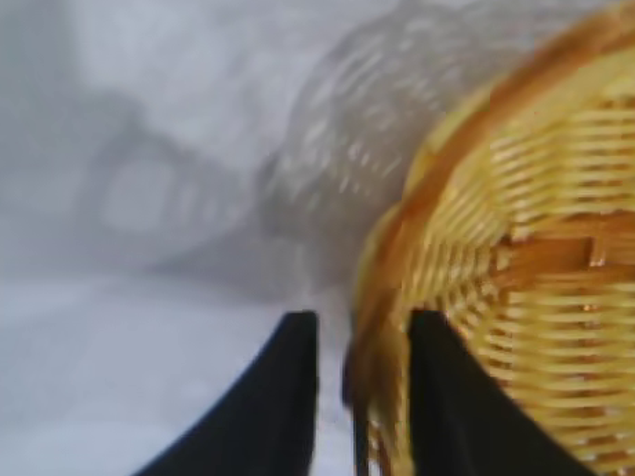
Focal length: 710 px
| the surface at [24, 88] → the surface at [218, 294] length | 6 cm |
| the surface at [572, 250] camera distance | 17 cm |
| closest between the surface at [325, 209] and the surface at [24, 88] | The surface at [24, 88] |
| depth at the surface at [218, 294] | 16 cm |
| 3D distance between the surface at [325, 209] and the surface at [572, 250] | 6 cm |
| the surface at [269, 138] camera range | 16 cm |
